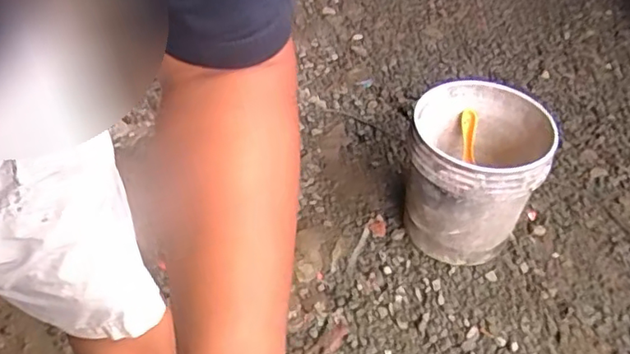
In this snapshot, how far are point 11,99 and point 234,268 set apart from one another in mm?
336

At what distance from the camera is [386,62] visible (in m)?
1.881

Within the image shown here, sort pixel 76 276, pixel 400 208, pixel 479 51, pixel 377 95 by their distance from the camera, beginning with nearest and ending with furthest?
pixel 76 276
pixel 400 208
pixel 377 95
pixel 479 51

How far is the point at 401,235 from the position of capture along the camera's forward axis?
53.93 inches

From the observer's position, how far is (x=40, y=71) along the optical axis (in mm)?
541

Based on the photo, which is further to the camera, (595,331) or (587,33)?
(587,33)

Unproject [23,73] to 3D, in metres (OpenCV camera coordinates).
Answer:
(-0.266, -0.094, 0.536)

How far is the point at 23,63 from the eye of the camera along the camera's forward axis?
1.753ft

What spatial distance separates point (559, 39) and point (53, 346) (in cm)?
180.5

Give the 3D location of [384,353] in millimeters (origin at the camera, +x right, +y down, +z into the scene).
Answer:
(140, 355, 1181)

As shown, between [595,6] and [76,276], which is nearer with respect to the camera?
[76,276]

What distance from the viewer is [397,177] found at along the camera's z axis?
1.510 metres

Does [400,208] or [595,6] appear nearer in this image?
[400,208]

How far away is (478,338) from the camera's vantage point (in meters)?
1.195

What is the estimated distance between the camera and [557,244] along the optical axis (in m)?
1.382

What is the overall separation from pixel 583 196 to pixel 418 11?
37.37 inches

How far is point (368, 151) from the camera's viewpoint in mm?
1589

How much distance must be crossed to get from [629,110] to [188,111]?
5.586ft

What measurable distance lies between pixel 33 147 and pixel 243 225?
1.017 feet

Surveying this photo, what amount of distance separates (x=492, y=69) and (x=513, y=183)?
843 millimetres

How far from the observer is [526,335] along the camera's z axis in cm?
119.6

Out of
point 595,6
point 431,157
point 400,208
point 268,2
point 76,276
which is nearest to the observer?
point 268,2

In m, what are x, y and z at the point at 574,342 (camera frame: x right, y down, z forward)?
(0.529, 0.338, 1.196)
